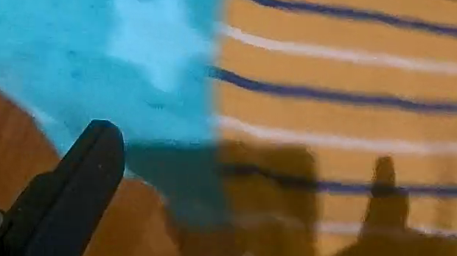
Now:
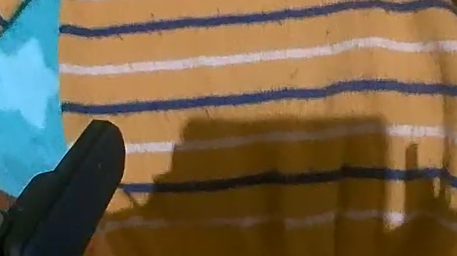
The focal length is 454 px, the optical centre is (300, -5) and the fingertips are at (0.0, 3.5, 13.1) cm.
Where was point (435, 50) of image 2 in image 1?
out of view
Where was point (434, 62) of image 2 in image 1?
out of view
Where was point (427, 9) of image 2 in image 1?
out of view
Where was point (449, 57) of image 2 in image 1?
out of view
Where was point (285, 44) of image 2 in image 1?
out of view
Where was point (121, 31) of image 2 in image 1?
[304, 8]
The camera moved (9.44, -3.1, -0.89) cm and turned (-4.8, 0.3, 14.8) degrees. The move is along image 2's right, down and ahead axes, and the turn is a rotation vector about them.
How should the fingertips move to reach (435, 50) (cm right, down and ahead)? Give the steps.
Match in image 1: out of view, so can't triangulate
Estimated depth ≈ 20.5 cm
Right of the camera ≈ 6.4 cm
Down from the camera ≈ 2.6 cm
Offset = (right, down, depth) - fingertips = (6.4, 2.6, 20.5) - (0.0, 3.5, 13.1) = (6.4, -0.9, 7.4) cm
Is that point where the fingertips would close? no
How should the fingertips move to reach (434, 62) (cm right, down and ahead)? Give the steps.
Match in image 1: out of view, so can't triangulate
Estimated depth ≈ 20.4 cm
Right of the camera ≈ 6.3 cm
Down from the camera ≈ 3.1 cm
Offset = (right, down, depth) - fingertips = (6.3, 3.1, 20.4) - (0.0, 3.5, 13.1) = (6.3, -0.4, 7.3) cm
Is that point where the fingertips would close? no
